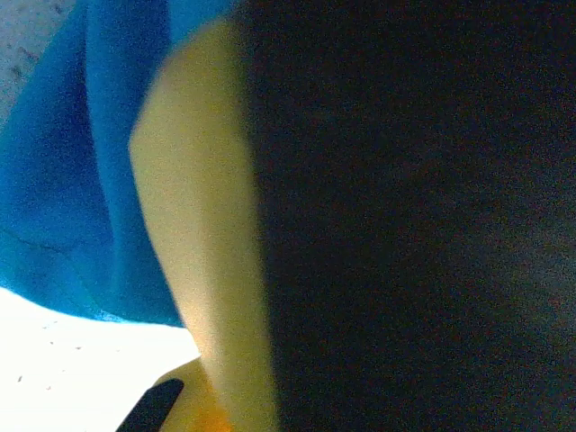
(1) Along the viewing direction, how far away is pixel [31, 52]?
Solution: 7.6 centimeters
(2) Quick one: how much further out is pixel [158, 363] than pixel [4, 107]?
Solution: 6.1 centimeters
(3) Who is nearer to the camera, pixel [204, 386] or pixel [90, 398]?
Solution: pixel [204, 386]
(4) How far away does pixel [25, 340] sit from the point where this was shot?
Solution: 10.2 centimeters
